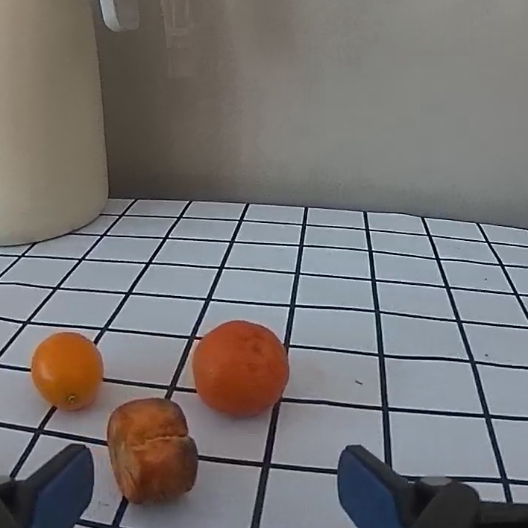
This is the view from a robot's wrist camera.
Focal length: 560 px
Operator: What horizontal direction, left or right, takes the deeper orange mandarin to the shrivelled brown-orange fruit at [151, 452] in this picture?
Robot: Left.
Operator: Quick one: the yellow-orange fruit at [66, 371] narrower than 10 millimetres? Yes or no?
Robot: No.
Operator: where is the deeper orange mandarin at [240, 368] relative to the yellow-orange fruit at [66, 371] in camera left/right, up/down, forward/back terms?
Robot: Right: 71 millimetres, then up: 3 millimetres, then back: 10 millimetres.
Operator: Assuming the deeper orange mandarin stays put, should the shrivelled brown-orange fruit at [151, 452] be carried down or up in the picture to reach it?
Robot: Up.
